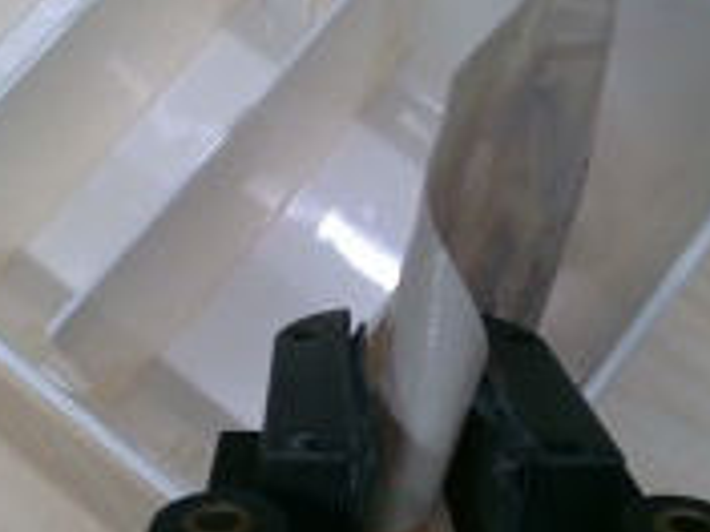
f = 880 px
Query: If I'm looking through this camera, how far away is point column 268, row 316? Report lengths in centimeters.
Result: I'd estimate 24.3 cm.
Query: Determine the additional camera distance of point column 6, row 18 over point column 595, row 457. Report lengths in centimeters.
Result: By about 19.0 cm.
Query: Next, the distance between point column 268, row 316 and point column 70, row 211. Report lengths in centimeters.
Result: approx 6.5 cm
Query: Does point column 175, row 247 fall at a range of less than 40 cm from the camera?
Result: Yes
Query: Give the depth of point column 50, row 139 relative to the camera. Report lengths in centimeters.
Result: It's about 22.3 cm away.
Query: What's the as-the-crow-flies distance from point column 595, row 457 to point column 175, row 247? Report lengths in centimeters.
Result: It's about 14.6 cm.
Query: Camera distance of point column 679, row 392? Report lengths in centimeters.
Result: Looks like 24.4 cm.
